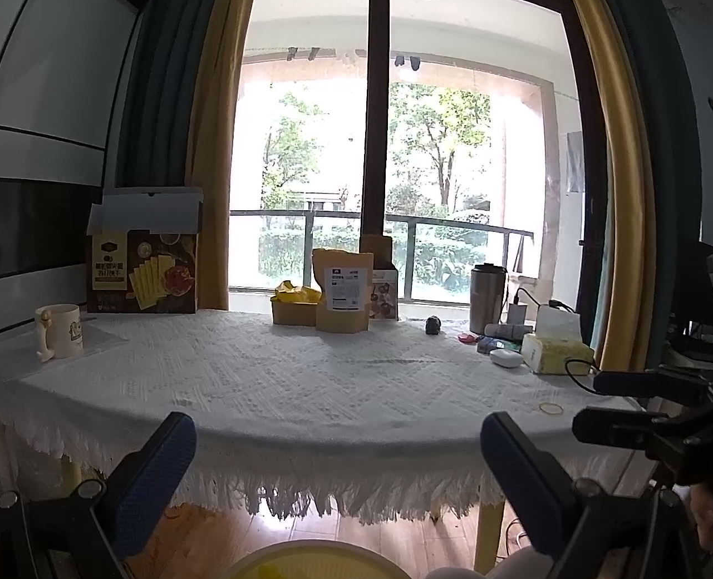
Depth to the spot at 421,493, please.
Answer: 0.34 meters.
Report the depth value at the curtained balcony door @ 375,148. If it isn't there, say "missing".
Answer: 1.03 meters.
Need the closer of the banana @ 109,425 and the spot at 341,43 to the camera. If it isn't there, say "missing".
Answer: missing
